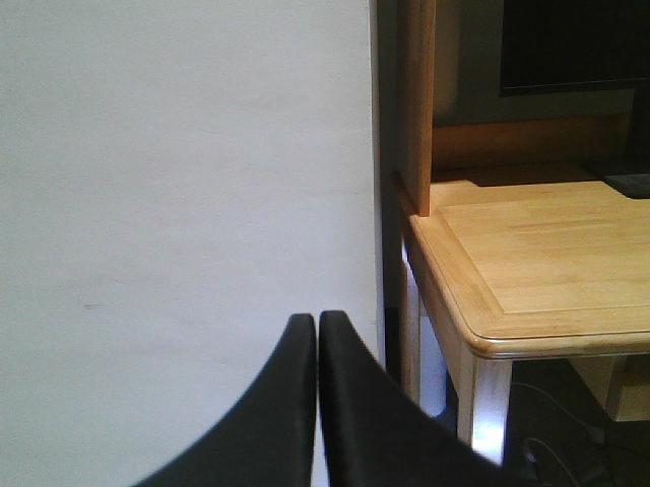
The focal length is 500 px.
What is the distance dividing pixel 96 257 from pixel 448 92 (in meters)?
0.66

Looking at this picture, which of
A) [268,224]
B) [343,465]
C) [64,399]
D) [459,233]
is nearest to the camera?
[343,465]

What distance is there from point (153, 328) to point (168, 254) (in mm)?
140

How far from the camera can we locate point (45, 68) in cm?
67.4

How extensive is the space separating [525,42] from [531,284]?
1.213 ft

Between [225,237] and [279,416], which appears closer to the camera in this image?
[279,416]

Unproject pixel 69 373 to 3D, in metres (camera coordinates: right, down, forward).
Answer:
(-0.418, 0.262, 0.868)

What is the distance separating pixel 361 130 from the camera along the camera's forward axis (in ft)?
2.29

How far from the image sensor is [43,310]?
0.82 meters

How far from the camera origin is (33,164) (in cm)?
72.7

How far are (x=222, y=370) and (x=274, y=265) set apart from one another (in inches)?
8.79

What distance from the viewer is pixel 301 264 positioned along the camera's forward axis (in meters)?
0.79

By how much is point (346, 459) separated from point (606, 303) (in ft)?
1.69

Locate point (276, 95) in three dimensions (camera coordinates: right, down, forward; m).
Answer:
(-0.051, -0.171, 0.688)

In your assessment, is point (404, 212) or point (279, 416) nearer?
point (279, 416)

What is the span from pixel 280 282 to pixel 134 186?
0.26 meters

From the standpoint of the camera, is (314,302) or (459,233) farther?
(314,302)

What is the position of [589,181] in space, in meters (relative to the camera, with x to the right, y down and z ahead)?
(0.443, -0.064, 0.818)

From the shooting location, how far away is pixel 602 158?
3.025ft

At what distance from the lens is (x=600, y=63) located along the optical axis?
2.384 feet

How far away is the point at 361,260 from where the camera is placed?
0.78m

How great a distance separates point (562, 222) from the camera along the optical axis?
26.49 inches

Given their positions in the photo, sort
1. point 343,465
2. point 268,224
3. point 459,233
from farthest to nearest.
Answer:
point 268,224
point 459,233
point 343,465
